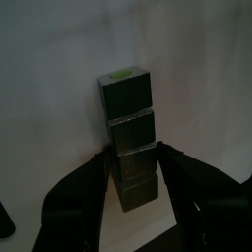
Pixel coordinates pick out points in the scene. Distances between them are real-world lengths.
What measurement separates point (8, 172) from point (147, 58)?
0.471 feet

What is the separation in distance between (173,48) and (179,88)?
0.097 feet

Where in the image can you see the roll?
[131, 138]

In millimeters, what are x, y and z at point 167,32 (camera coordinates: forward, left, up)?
(135, -36, 63)

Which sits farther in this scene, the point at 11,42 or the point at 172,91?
the point at 172,91

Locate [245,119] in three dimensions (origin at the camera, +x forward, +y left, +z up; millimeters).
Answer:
(189, -147, 7)

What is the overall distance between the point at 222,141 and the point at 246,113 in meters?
0.039

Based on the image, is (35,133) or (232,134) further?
(232,134)

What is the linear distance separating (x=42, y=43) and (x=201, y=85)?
0.149 meters

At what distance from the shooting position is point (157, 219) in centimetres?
19.9

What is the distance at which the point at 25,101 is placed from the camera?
0.399 feet

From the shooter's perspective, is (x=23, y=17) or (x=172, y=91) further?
(x=172, y=91)

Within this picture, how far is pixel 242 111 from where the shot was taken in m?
0.184

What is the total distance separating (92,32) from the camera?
0.397 feet

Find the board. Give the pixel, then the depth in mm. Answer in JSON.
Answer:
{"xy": [59, 59], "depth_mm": 120}

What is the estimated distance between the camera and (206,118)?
17.3 centimetres

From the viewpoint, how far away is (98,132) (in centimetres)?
14.5

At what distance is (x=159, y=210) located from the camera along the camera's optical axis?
19.4 centimetres

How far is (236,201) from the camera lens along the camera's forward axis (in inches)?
2.75
